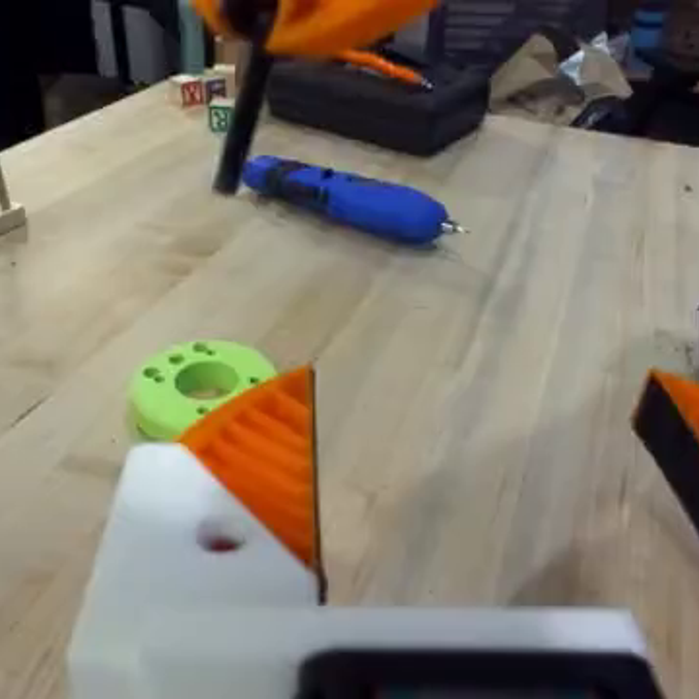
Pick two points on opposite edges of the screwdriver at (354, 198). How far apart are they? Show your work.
Real size ≈ 4.4 cm
Edge pixels: (346, 224), (362, 176)
Size in pixels = √((362 - 346)² + (224 - 176)²) = 51 px
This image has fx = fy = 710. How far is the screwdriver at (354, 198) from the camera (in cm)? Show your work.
Distance = focal length × real size / size in pixels = 710 × 4.4 / 51 = 61.3 cm
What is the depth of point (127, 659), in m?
0.117
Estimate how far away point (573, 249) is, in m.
0.624
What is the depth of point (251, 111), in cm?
11.3
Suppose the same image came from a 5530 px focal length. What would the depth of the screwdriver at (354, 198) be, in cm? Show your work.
Distance = focal length × real size / size in pixels = 5530 × 4.4 / 51 = 477.1 cm
